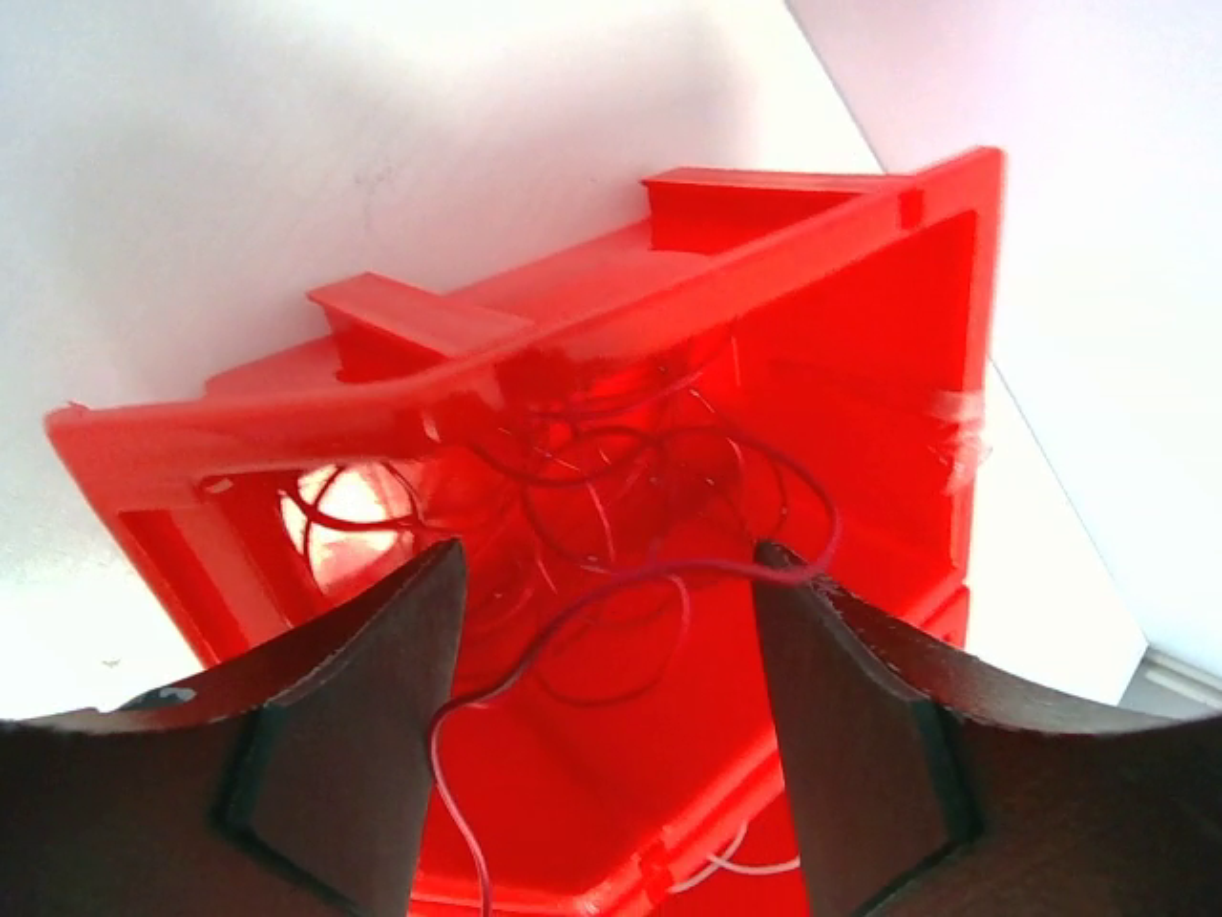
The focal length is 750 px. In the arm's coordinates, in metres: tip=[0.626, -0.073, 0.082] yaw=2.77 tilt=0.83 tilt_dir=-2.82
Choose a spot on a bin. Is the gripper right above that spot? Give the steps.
Bin: at (573, 325)
Going straight down, the gripper lands at: (465, 486)
Offset right in the image ~ -0.019 m (measured in the arm's xy plane; from this camera angle, the point appears right of the landing spot)
Offset up in the image ~ 0.053 m
Image right, in the arm's axes = (cos(yaw), sin(yaw)) = (cos(2.77), sin(2.77)) = (-0.932, 0.363)
Image up, in the arm's axes = (-sin(yaw), cos(yaw)) = (-0.363, -0.932)
Move = offset right * image right + offset up * image up = -0.019 * (-0.932, 0.363) + 0.053 * (-0.363, -0.932) = (-0.002, -0.056) m
Goal = tip + move = (0.626, -0.073) + (-0.002, -0.056) = (0.624, -0.129) m
Length of the move = sqrt((-0.002)**2 + (-0.056)**2) = 0.056 m
Lined up (within 0.02 m)? 0.056 >= 0.02, so no
